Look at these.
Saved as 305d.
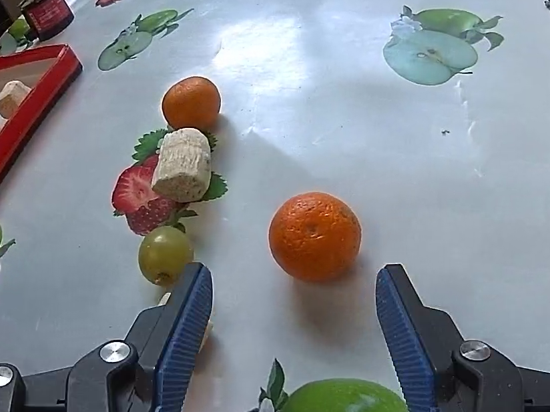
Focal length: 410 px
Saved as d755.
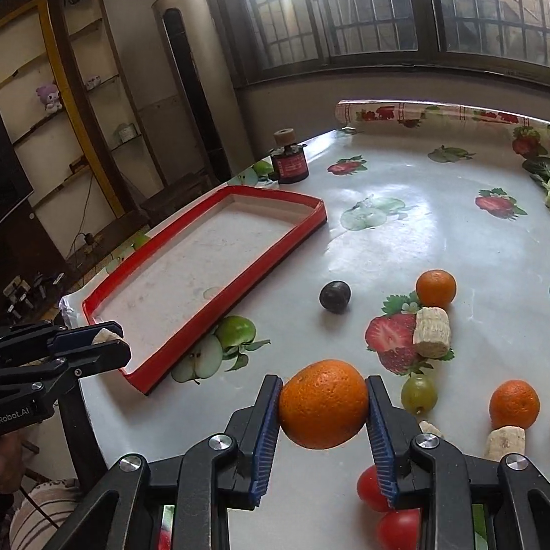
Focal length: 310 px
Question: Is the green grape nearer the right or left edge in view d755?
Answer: right

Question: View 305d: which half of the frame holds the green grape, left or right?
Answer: left

